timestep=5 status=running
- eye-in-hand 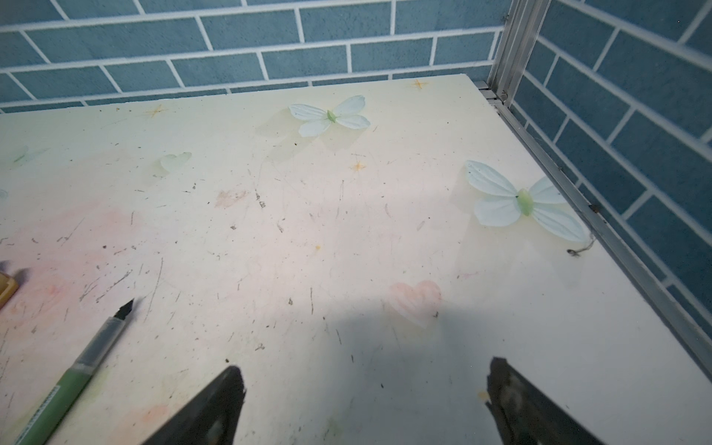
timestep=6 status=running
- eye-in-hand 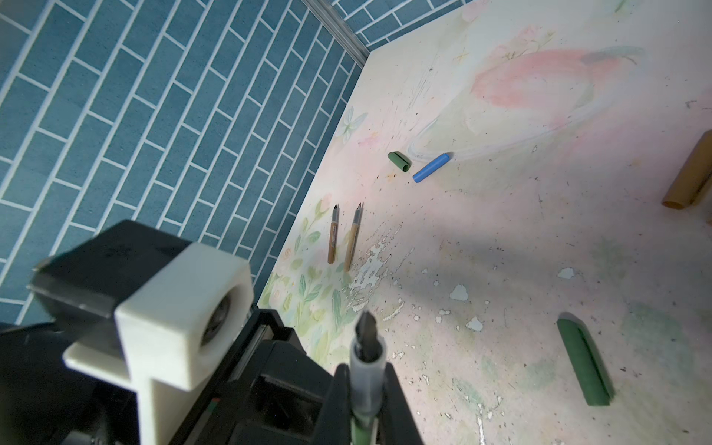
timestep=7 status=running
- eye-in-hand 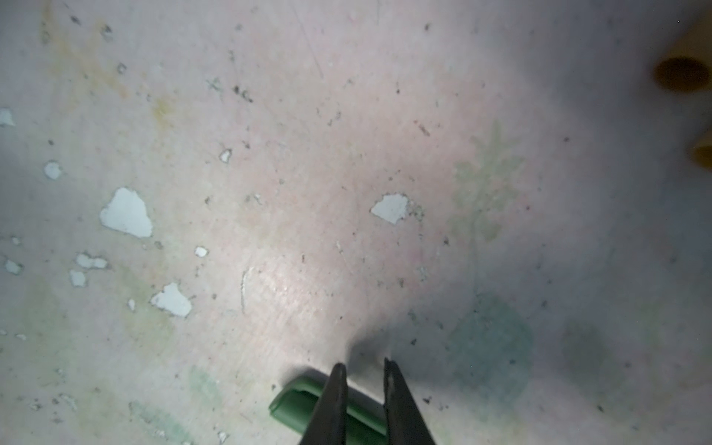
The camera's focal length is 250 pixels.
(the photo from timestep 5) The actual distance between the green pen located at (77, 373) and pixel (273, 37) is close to 0.383 m.
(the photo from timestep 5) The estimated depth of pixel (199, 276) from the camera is 0.194 m.
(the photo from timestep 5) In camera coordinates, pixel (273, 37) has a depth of 0.341 m.
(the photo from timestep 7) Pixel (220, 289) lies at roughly 0.099 m from the camera.
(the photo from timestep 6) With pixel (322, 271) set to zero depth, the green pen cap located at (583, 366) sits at -0.304 m.
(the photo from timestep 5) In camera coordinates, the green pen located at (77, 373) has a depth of 0.148 m.
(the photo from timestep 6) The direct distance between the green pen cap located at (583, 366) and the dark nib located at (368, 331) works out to 0.219 m.
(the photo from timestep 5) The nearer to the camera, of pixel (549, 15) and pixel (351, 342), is pixel (351, 342).
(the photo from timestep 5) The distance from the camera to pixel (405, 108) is 0.333 m.
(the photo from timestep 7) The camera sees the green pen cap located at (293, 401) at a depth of 0.102 m.
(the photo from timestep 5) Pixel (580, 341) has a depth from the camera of 0.157 m.
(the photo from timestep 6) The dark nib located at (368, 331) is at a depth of 0.071 m.
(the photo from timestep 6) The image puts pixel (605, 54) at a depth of 0.266 m.
